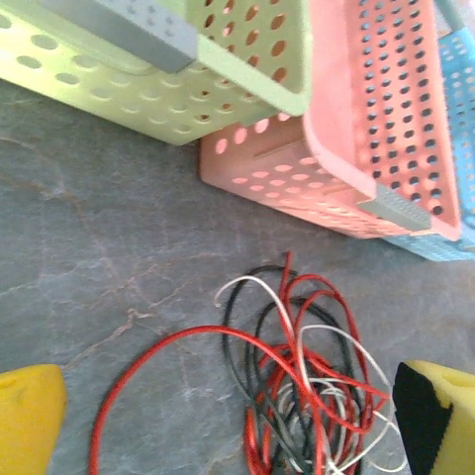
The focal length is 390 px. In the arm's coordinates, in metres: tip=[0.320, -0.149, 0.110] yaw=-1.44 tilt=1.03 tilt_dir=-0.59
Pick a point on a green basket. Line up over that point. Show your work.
Green basket: pixel (213, 64)
Where the gripper would land: (55, 364)
Error right in the picture ≈ 0.005 m
Error up in the picture ≈ 0.097 m
Picture right, in the arm's axes = (cos(yaw), sin(yaw)) = (cos(-1.44), sin(-1.44)) = (0.130, -0.991)
Picture up, in the arm's axes = (-sin(yaw), cos(yaw)) = (0.991, 0.130)
Move = error right × picture right + error up × picture up = 0.005 × (0.130, -0.991) + 0.097 × (0.991, 0.130) = (0.097, 0.008) m
Target = tip + move = (0.320, -0.149) + (0.097, 0.008) = (0.417, -0.141) m
Length of the move = √(0.097² + 0.008²) = 0.097 m
Lined up to begin with (within 0.02 m)? 0.097 ≥ 0.02, so no
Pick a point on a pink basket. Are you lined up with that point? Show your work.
Pink basket: pixel (356, 187)
Where the gripper would land: (55, 364)
Error right in the picture ≈ 0.103 m
Error up in the picture ≈ 0.081 m
Picture right, in the arm's axes = (cos(yaw), sin(yaw)) = (cos(-1.44), sin(-1.44)) = (0.130, -0.991)
Picture up, in the arm's axes = (-sin(yaw), cos(yaw)) = (0.991, 0.130)
Move = error right × picture right + error up × picture up = 0.103 × (0.130, -0.991) + 0.081 × (0.991, 0.130) = (0.094, -0.092) m
Target = tip + move = (0.320, -0.149) + (0.094, -0.092) = (0.414, -0.241) m
Length of the move = √(0.094² + (-0.092)²) = 0.132 m
Lined up (within 0.02 m)? 0.132 ≥ 0.02, so no
